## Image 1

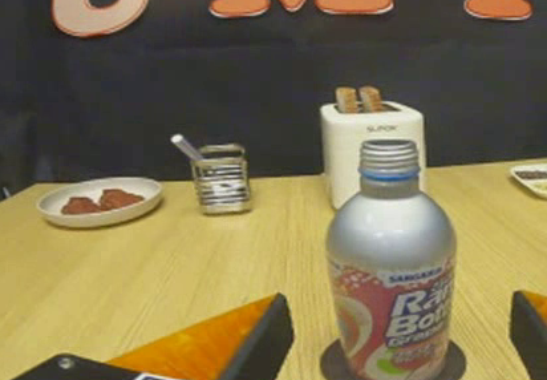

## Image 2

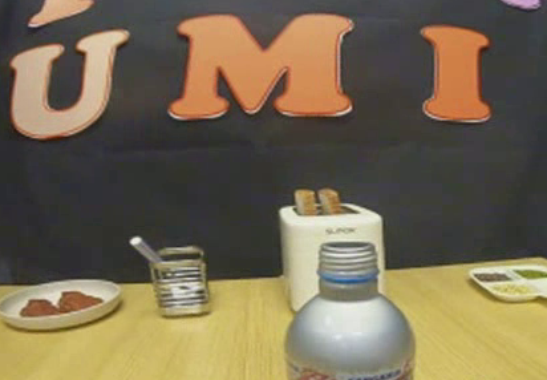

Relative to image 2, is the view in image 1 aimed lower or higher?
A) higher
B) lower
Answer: B)
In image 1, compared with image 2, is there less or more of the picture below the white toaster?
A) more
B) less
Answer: A)
